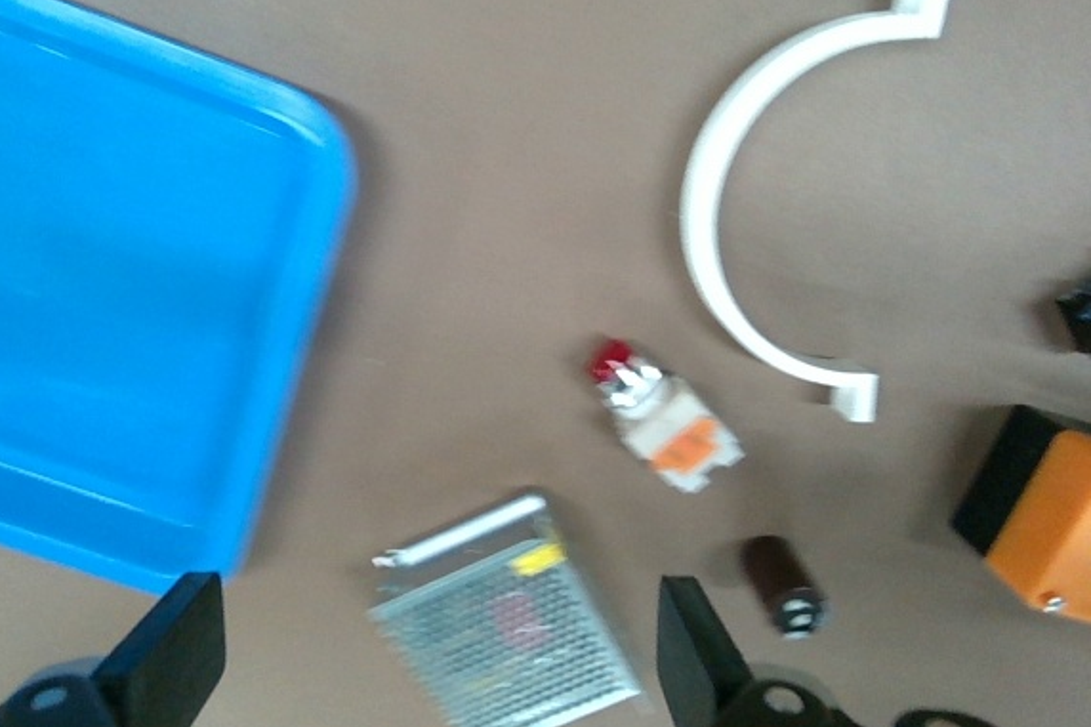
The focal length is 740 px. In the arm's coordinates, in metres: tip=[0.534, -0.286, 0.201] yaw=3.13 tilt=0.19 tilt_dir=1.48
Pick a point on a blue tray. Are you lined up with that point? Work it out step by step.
Blue tray: at (109, 205)
Spot straight below the gripper: (471, 344)
Error right in the image ≈ -0.169 m
Error up in the image ≈ 0.072 m
Image right, in the arm's axes = (cos(yaw), sin(yaw)) = (cos(3.13), sin(3.13)) = (-1.000, 0.012)
Image up, in the arm's axes = (-sin(yaw), cos(yaw)) = (-0.012, -1.000)
Move = error right · image right + error up · image up = -0.169 · (-1.000, 0.012) + 0.072 · (-0.012, -1.000) = (0.168, -0.074) m
Goal = tip + move = (0.534, -0.286) + (0.168, -0.074) = (0.702, -0.360) m
Distance to move = √(0.168² + (-0.074)²) = 0.184 m
Lined up (within 0.02 m)? 0.184 ≥ 0.02, so no
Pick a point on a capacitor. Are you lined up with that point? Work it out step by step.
Capacitor: at (796, 605)
Spot straight below the gripper: (471, 344)
Error right in the image ≈ 0.154 m
Error up in the image ≈ -0.120 m
Image right, in the arm's axes = (cos(yaw), sin(yaw)) = (cos(3.13), sin(3.13)) = (-1.000, 0.012)
Image up, in the arm's axes = (-sin(yaw), cos(yaw)) = (-0.012, -1.000)
Move = error right · image right + error up · image up = 0.154 · (-1.000, 0.012) + (-0.120) · (-0.012, -1.000) = (-0.153, 0.122) m
Goal = tip + move = (0.534, -0.286) + (-0.153, 0.122) = (0.381, -0.164) m
Distance to move = √((-0.153)² + 0.122²) = 0.196 m
Lined up (within 0.02 m)? 0.196 ≥ 0.02, so no
